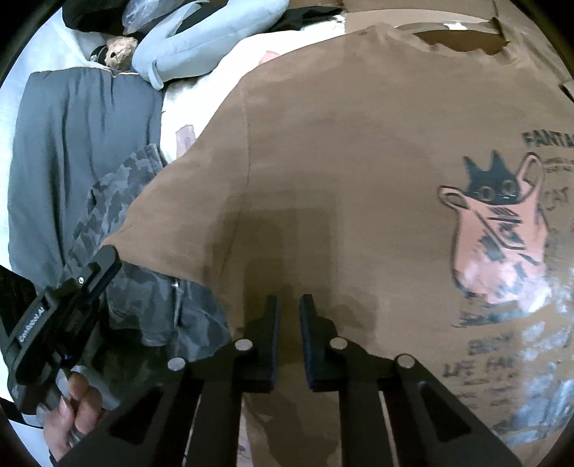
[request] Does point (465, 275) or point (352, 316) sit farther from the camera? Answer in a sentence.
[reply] Point (352, 316) is further away.
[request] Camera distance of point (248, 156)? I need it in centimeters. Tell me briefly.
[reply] 19.2 centimetres or so.
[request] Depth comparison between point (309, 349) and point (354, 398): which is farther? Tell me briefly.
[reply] Looks like point (309, 349).
